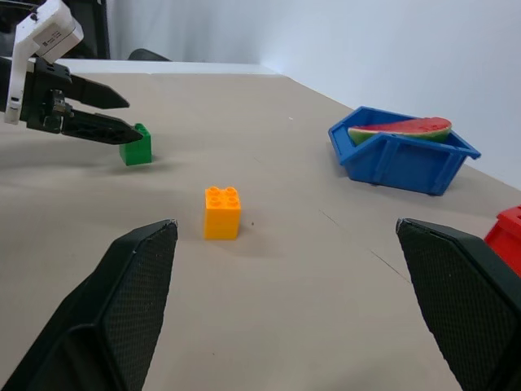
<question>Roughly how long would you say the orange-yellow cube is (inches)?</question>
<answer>Around 1.9 inches</answer>
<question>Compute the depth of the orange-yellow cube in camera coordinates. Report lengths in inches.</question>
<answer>Around 11.2 inches</answer>
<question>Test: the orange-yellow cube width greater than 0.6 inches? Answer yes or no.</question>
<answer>Yes</answer>
